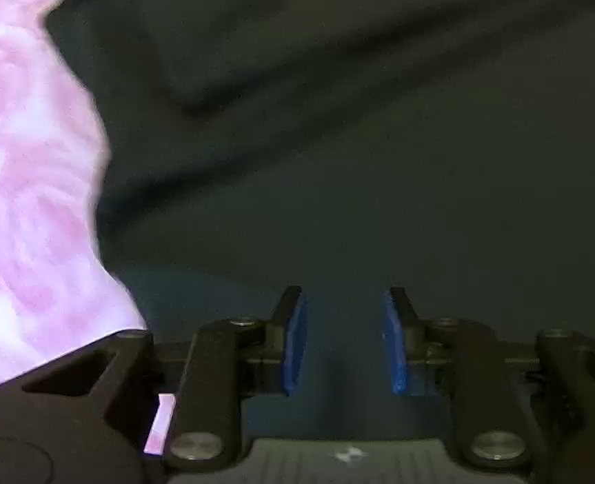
> Need the closer of the surface at (378, 319) and the surface at (198, 12) to the camera.
The surface at (378, 319)
> How far from the camera would you say the surface at (226, 41) is?
27 centimetres
> In this picture, how far from the camera is the surface at (107, 123)?
27 centimetres
> what is distance of the surface at (489, 7) to the camera
26 centimetres
> What is the depth value of the surface at (183, 225)?
24 centimetres
> How far away does the surface at (508, 14) sit from the point where this was shot?
26 centimetres
> Could you work out the distance between the surface at (107, 123) and the surface at (508, 14)?
24 centimetres
